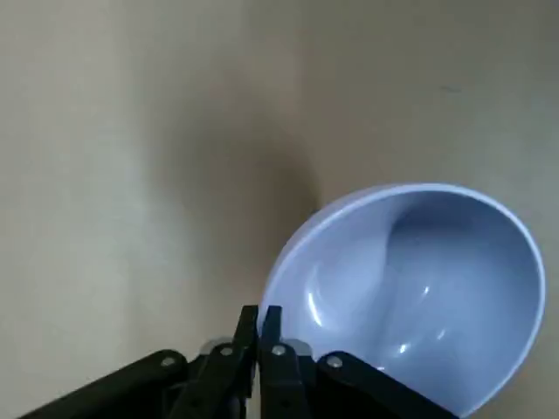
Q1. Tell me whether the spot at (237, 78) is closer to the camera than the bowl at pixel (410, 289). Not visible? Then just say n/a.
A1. Nope.

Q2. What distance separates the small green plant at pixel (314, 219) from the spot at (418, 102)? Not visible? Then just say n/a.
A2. n/a

